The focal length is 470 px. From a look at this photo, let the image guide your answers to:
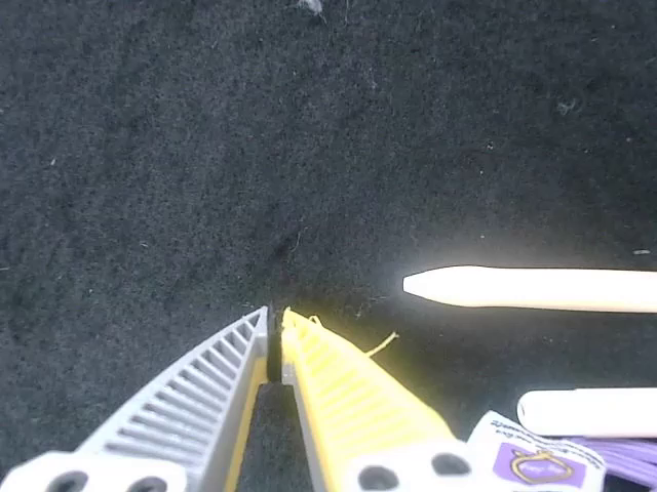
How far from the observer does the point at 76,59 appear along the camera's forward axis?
160mm

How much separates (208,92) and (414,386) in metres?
0.115

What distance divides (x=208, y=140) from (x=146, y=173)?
0.023 m

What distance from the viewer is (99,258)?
0.504 feet

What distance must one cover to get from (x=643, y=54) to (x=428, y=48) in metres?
0.065

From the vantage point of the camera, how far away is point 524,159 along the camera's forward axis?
14.4 cm

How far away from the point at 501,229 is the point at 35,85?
16.2 centimetres

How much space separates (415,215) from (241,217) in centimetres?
5.5

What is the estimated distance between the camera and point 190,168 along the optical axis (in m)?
0.153

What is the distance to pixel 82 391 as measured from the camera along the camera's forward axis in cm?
15.1

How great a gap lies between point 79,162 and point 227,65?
59 millimetres

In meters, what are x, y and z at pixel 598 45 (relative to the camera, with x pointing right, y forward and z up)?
(0.087, 0.145, 0.060)

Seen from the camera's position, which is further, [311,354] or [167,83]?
[167,83]

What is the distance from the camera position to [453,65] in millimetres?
148

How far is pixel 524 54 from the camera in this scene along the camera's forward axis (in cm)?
14.6

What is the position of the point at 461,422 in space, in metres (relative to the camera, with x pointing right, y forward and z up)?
(0.043, 0.139, -0.055)

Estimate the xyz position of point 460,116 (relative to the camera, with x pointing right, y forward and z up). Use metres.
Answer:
(0.045, 0.147, 0.039)

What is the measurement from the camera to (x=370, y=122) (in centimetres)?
14.9

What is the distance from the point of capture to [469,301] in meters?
0.138
